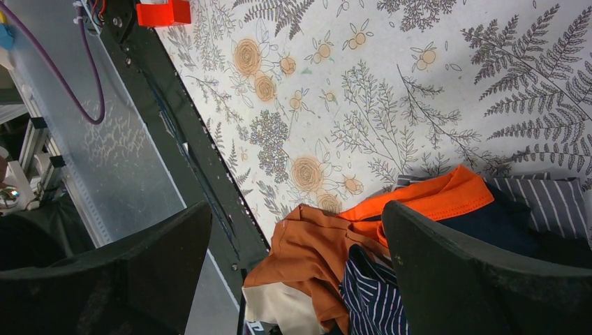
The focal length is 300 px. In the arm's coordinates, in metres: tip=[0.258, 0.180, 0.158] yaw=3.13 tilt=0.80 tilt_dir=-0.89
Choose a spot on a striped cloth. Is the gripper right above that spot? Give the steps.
Striped cloth: at (553, 197)
Going straight down, the gripper lands at: (393, 149)
Offset right in the image ≈ 0.115 m
Offset up in the image ≈ -0.016 m
Image right, in the arm's axes = (cos(yaw), sin(yaw)) = (cos(3.13), sin(3.13)) = (-1.000, 0.012)
Image up, in the arm's axes = (-sin(yaw), cos(yaw)) = (-0.012, -1.000)
Move = offset right × image right + offset up × image up = 0.115 × (-1.000, 0.012) + (-0.016) × (-0.012, -1.000) = (-0.115, 0.017) m
New position = tip + move = (0.258, 0.180) + (-0.115, 0.017) = (0.143, 0.197) m
Length of the move = √((-0.115)² + 0.017²) = 0.116 m
Lined up (within 0.02 m)? 0.116 ≥ 0.02, so no
